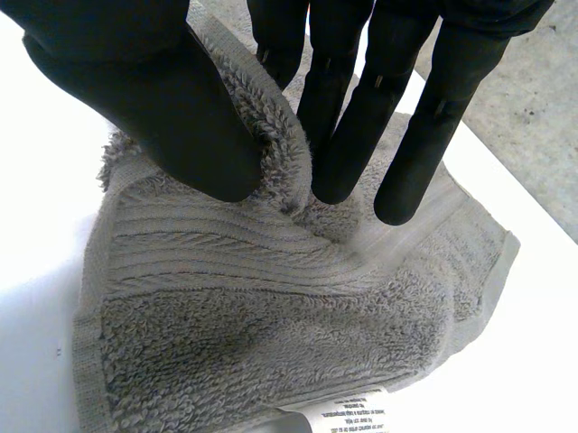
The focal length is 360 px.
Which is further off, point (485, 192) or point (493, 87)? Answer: point (493, 87)
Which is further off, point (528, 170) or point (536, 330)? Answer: point (528, 170)
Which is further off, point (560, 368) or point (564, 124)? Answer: point (564, 124)
